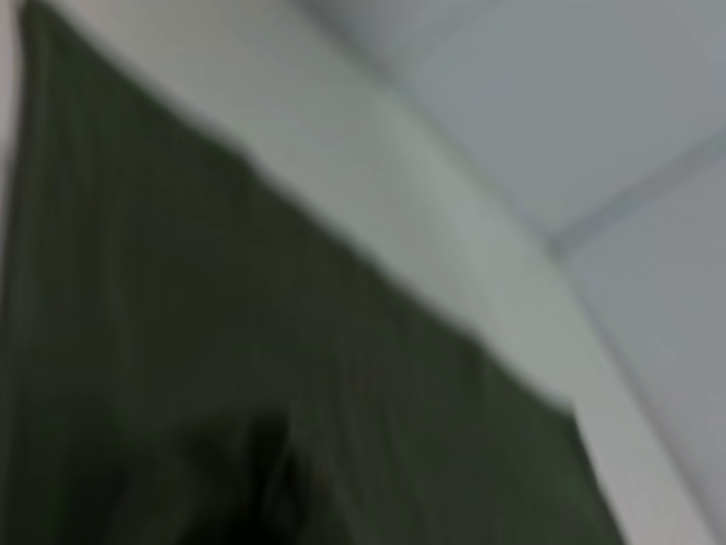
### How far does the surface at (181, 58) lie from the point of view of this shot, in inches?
21.1 inches.

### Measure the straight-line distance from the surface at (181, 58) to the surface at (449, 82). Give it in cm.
52.0 centimetres.

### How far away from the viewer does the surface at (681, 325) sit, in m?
1.082 metres.

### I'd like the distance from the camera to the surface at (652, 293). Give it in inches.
44.2 inches.

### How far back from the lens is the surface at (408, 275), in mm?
641 millimetres.

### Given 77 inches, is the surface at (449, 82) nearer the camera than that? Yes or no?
Yes.

